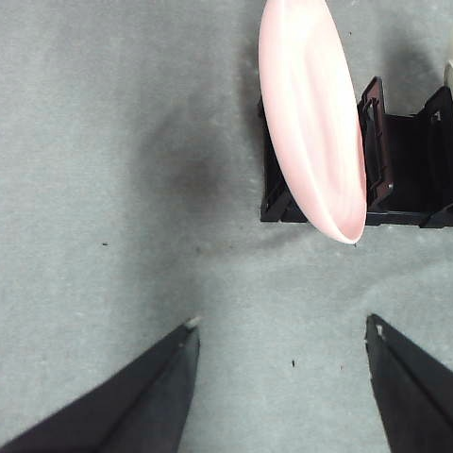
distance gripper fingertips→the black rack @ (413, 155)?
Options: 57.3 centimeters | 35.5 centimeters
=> 35.5 centimeters
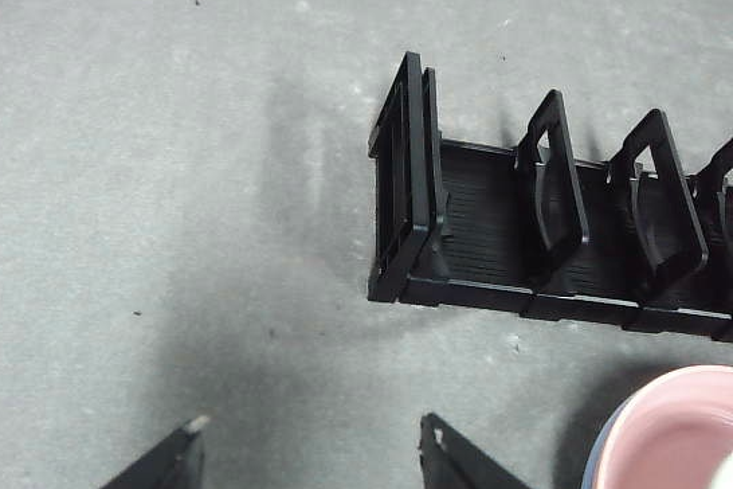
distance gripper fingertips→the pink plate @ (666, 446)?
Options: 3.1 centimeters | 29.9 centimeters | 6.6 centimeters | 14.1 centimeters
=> 29.9 centimeters
